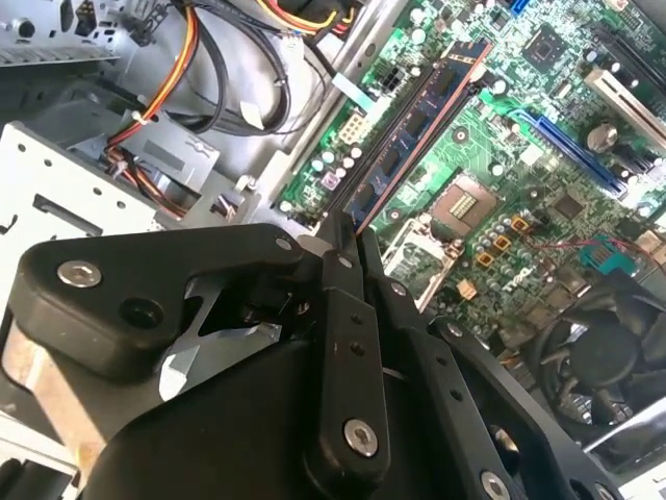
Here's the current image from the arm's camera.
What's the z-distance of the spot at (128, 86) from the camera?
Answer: 29.2 centimetres.
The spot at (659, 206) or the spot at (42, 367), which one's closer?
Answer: The spot at (42, 367).
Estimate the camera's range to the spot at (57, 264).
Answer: 6.8 centimetres.
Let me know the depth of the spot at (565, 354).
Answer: 28.0 centimetres.
